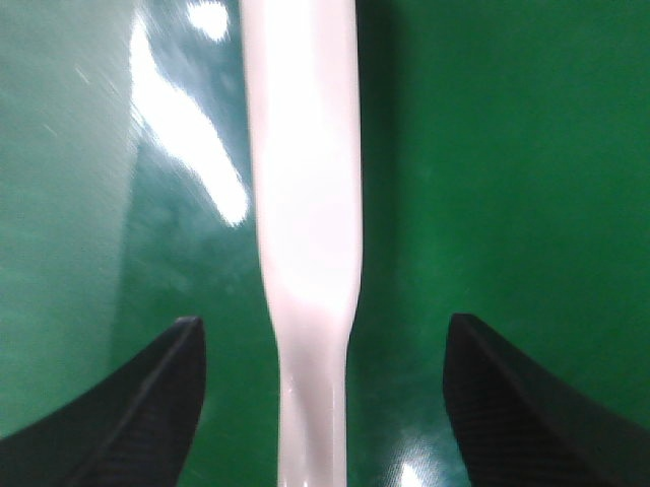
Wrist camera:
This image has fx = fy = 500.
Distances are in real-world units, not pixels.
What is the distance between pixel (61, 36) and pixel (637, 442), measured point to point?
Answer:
Close to 27.8cm.
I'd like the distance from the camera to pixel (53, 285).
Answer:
It's roughly 25.6cm from the lens.
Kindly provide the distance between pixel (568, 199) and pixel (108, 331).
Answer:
roughly 23.3cm
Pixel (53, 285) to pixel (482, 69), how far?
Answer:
roughly 23.6cm
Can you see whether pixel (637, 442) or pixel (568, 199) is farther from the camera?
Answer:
Pixel (568, 199), by depth.
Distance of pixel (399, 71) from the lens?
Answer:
23.7cm from the camera.
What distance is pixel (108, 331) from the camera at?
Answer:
Maybe 25.5cm.
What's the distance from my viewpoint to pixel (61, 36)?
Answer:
Depth: 24.9cm.
